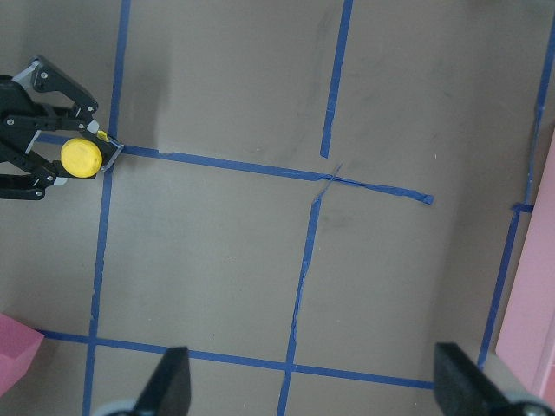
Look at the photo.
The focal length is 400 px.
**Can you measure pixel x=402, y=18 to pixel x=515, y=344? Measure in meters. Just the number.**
0.388

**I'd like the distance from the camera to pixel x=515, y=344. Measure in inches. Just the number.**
18.0

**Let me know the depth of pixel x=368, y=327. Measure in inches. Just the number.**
19.2

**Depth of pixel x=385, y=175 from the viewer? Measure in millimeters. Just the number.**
465

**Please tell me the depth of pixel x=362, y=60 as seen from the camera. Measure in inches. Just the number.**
17.6

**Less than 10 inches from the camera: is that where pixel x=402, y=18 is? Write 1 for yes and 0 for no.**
0

